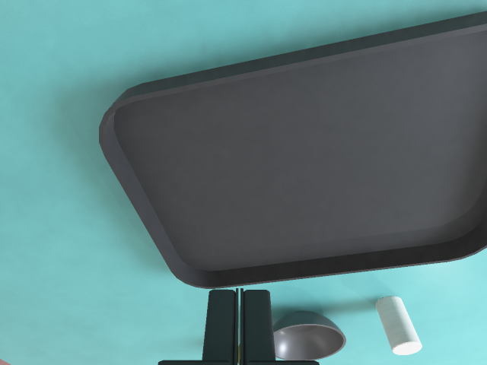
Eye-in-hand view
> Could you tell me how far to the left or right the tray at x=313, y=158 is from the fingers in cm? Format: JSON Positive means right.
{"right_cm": 5}
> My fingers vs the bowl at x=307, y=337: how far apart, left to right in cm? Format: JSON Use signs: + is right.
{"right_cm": 8}
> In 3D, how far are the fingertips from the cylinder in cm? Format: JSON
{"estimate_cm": 27}
